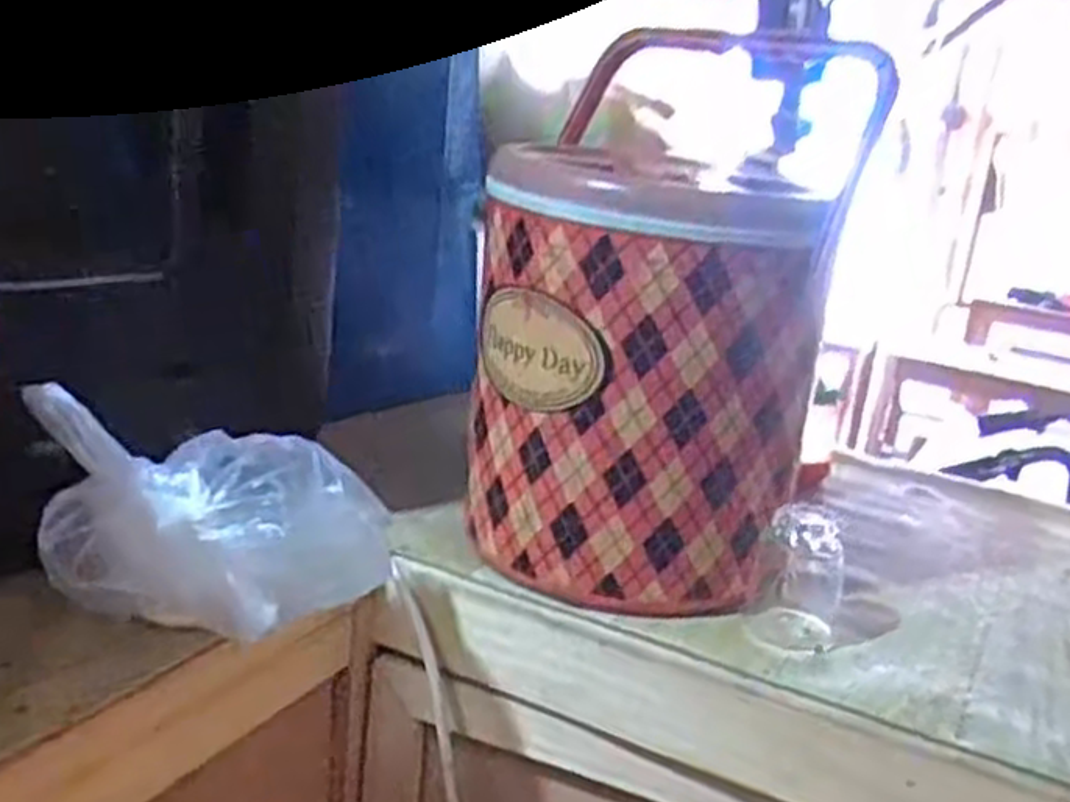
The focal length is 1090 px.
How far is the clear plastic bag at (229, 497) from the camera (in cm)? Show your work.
Edges: (50, 499), (391, 574)
Physical size ≈ 22.3 cm
Size in the image = sqrt((391 - 50)^2 + (574 - 499)^2) = 349 px
Distance = focal length * physical size / size in the image = 1090 * 22.3 / 349 = 69.6 cm
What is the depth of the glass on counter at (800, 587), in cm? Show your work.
Edges: (815, 506), (782, 652)
Physical size ≈ 11.1 cm
Size in the image = sqrt((815 - 782)^2 + (652 - 506)^2) = 150 px
Distance = focal length * physical size / size in the image = 1090 * 11.1 / 150 = 80.7 cm
